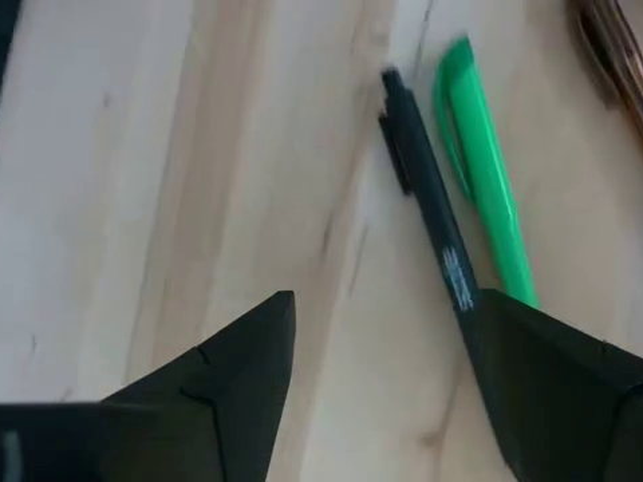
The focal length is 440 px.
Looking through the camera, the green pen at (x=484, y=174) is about 0.141 m away.
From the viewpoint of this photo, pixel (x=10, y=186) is 0.178 m away.
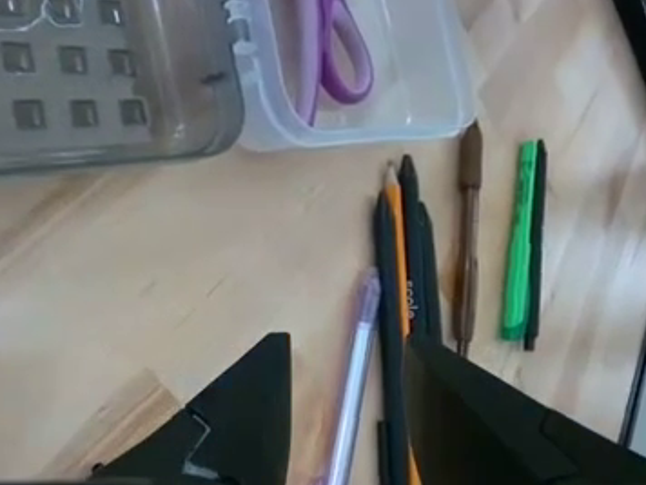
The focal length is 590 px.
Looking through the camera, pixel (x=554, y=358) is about 0.388 m away.
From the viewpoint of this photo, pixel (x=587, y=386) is 0.417 m away.
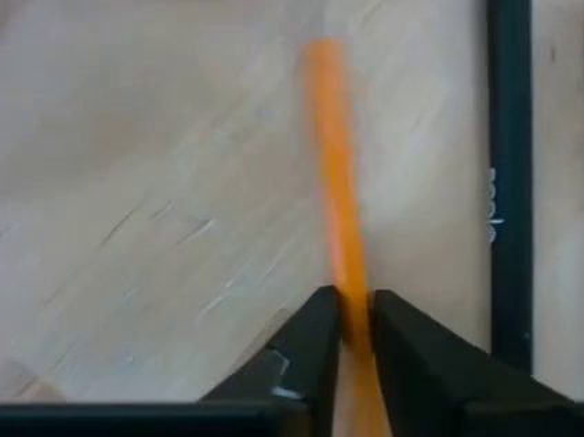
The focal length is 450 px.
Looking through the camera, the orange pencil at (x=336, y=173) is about 0.085 m away.
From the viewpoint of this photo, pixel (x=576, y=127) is 0.085 m away.
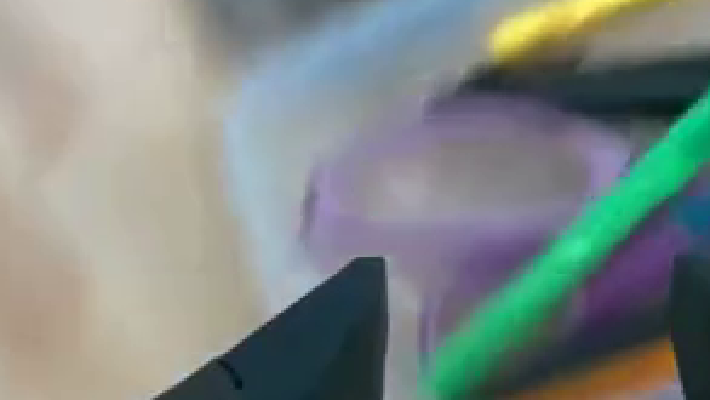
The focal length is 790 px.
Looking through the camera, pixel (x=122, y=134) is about 0.281 m away.
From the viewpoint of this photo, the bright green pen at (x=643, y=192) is 0.183 m away.
